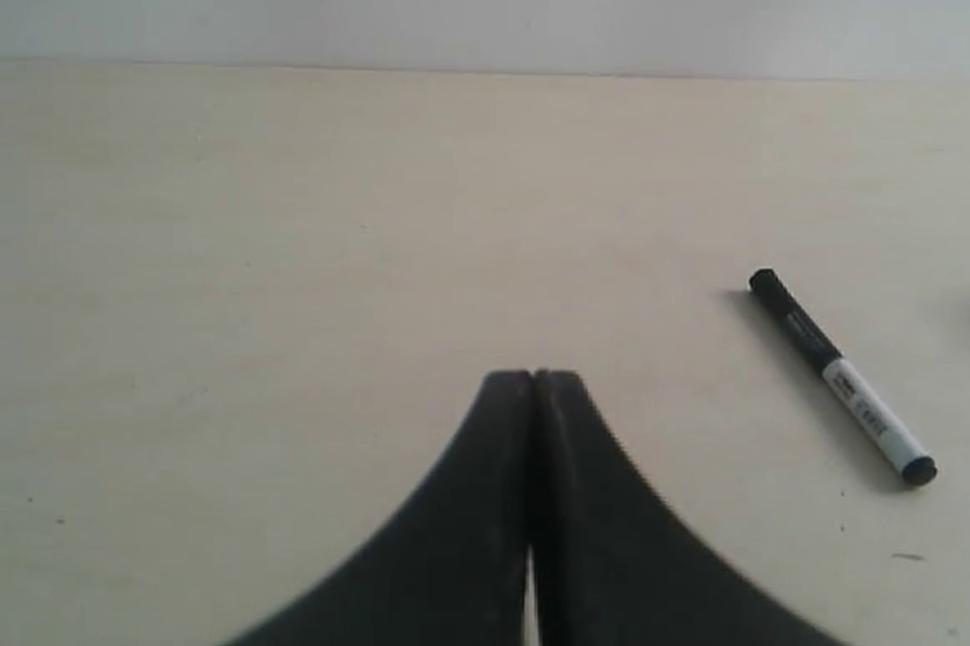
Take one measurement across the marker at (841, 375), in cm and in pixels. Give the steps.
Real span ≈ 14.2 cm
Edges: (756, 272), (928, 481)
Span in the image = √((928 - 756)² + (481 - 272)²) = 271 px
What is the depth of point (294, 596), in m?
0.285
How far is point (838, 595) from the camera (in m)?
0.314
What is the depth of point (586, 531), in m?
0.076
